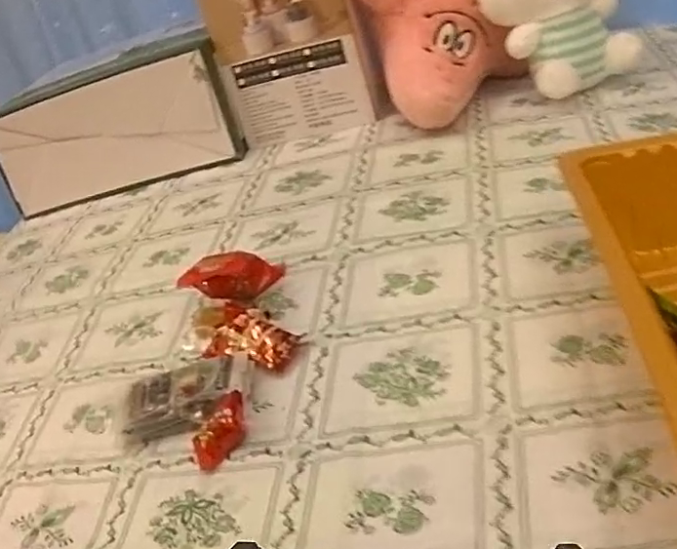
Prompt: How much distance separates the camera from pixel <282, 207>? A rough figure will do.
Response: 0.60m, roughly.

Prompt: How far do you reckon pixel <652, 372> is from pixel <440, 521>? A rough figure will do.
Response: About 0.11m.

Prompt: If I'm looking through this camera, how far away is pixel <27, 207>? A rough figure will do.
Response: It's about 0.78m away.

Prompt: Roughly how far is pixel <653, 259> from pixel <27, 207> in the actual scene? A rough figure will do.
Response: Looks like 0.65m.

Prompt: Which of pixel <652, 372> and pixel <558, 402> is at the greater distance from the camera?
Response: Pixel <558, 402> is the more distant one.

Prompt: Please tell me the depth of pixel <653, 259> as seen from the camera. A rough figure will do.
Response: Close to 0.41m.

Prompt: Estimate the distance from the camera to pixel <440, 521>. A rough figure will do.
Response: 0.31m from the camera.

